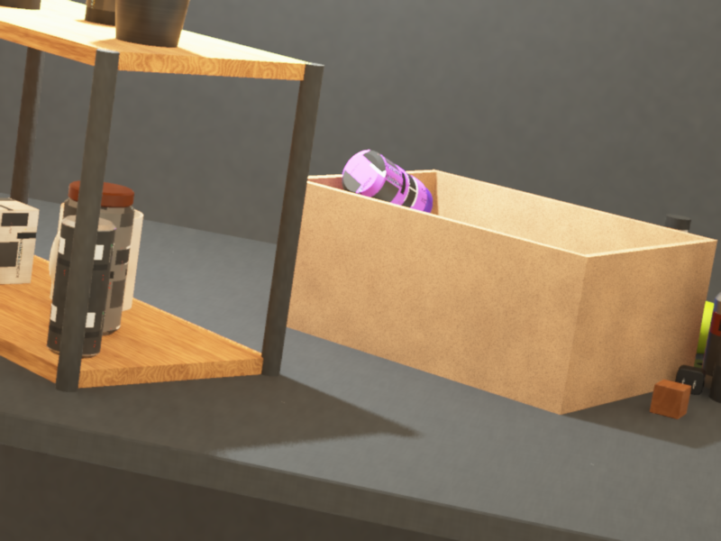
lens-to-cube at (670,398) distance = 2.1 m
